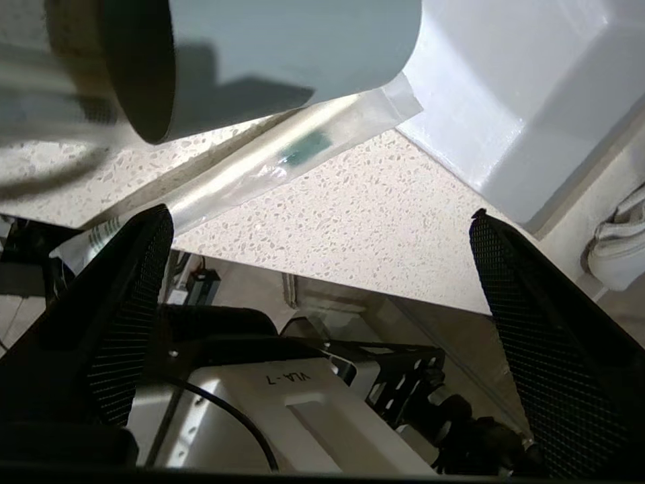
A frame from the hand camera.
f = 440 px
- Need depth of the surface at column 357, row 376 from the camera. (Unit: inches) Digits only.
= 21.9
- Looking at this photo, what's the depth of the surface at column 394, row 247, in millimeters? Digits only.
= 396
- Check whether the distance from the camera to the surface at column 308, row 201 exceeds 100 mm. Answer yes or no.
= Yes
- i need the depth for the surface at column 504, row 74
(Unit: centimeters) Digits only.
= 57.2
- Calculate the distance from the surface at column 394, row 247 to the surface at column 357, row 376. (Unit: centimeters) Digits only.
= 23.0
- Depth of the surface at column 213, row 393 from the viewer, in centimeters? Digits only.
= 39.0
